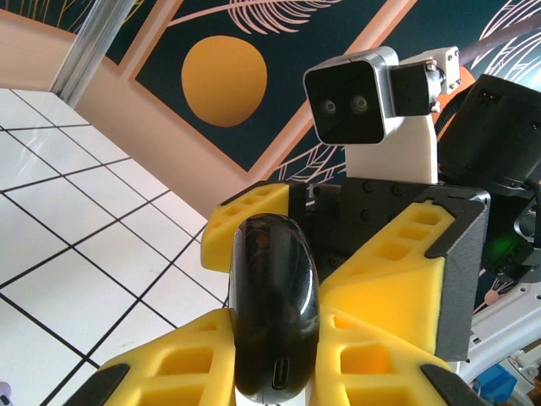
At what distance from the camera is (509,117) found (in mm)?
182

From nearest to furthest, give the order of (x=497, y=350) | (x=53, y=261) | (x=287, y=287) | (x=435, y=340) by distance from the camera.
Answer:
1. (x=287, y=287)
2. (x=435, y=340)
3. (x=53, y=261)
4. (x=497, y=350)

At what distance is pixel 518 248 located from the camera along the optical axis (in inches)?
9.02

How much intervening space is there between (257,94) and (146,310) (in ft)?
1.53

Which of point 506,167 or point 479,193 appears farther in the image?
point 506,167

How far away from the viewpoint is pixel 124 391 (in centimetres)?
5.8

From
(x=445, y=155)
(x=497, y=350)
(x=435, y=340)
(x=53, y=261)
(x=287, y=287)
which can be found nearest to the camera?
(x=287, y=287)

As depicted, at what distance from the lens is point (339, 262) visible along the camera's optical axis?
189 mm

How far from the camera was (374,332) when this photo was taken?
75 mm

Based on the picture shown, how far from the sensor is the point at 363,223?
0.18 m

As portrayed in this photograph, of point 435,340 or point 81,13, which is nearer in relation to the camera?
point 435,340

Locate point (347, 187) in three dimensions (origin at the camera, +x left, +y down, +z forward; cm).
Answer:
(-4.4, -1.0, 18.5)

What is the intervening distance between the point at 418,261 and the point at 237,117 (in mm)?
634

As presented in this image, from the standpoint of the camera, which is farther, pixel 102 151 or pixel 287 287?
pixel 102 151

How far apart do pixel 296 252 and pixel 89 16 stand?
2.493 feet

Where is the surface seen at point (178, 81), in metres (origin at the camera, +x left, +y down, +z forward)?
(0.186, -0.255, 0.689)

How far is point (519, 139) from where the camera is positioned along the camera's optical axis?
183 mm

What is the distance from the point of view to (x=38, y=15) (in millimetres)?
549

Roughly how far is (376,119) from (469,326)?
0.303 feet

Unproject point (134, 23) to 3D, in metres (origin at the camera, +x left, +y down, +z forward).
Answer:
(0.270, -0.366, 0.668)

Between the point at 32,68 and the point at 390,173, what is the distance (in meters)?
0.71

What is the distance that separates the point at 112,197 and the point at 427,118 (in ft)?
1.58

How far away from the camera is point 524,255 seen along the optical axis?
0.752 ft
